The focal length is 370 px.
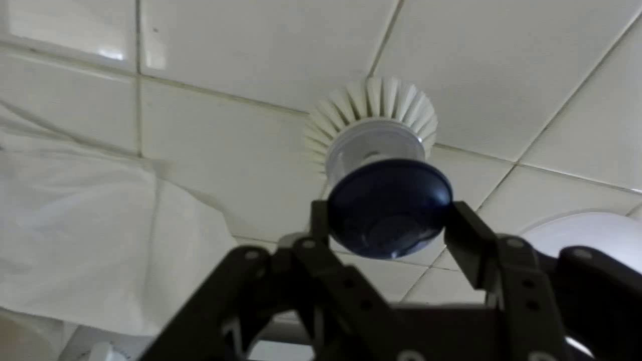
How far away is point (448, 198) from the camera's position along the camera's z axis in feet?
0.497

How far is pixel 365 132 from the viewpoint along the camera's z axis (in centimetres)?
17.3

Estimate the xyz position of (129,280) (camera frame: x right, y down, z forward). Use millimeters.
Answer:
(-133, 68, 253)

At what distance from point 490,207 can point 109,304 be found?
26.8cm

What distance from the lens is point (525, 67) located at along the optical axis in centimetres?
18.7

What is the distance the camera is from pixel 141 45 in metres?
0.172

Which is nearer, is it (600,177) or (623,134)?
(623,134)

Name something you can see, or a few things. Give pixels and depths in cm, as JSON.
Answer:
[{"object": "white cloth", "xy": [85, 226], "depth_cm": 21.6}, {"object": "tiled counter", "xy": [226, 170], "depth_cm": 22.5}, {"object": "round brush", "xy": [378, 150], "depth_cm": 16.6}]

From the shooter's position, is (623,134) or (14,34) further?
(623,134)

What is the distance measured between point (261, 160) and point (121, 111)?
78 mm

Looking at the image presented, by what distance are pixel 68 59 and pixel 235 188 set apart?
4.26 inches

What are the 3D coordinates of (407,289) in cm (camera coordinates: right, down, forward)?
(7.5, 9.6, 32.7)

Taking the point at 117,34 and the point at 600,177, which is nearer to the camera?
the point at 117,34

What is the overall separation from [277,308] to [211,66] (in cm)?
12.2

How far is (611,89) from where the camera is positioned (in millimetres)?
198

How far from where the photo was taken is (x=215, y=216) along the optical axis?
0.814ft

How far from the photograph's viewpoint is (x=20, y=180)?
0.198 m

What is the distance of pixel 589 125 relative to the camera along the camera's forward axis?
213mm
